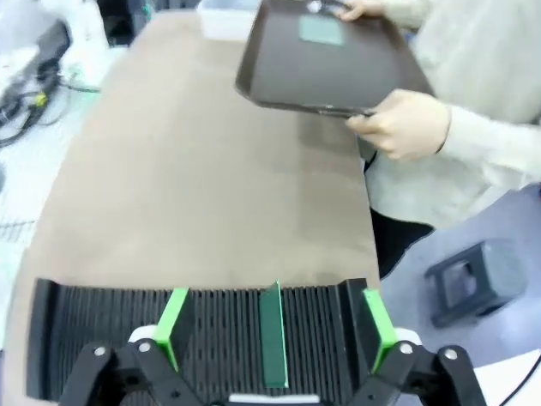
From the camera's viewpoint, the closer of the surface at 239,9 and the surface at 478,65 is the surface at 478,65.
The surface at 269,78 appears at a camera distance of 406 mm.
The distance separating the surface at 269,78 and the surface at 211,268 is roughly 285 mm.
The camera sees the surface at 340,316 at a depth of 394 mm.
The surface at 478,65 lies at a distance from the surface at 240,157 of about 436 mm.
